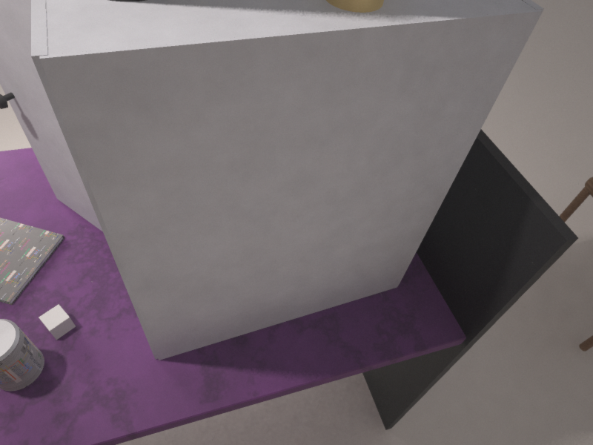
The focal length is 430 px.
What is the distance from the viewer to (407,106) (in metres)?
0.483

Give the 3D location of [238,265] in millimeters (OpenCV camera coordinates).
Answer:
(-82, 60, 601)

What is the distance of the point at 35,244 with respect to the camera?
0.847m

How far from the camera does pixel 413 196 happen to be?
2.074 feet

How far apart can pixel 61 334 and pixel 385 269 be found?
58.5cm

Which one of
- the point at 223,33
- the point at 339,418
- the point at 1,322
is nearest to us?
the point at 223,33

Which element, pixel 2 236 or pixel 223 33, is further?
pixel 2 236

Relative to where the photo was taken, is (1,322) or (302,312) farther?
(302,312)

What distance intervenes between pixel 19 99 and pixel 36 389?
1.564 feet

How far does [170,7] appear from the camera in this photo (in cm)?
37.5

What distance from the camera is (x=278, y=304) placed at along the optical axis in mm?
738

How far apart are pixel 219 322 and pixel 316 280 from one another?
0.176 metres

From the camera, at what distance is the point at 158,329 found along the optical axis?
655mm

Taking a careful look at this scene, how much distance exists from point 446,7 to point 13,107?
2.372 feet

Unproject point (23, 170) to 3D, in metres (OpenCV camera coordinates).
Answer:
(-0.632, -0.121, 0.984)

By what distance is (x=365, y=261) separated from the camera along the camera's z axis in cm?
73.4

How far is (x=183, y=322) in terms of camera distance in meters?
0.665
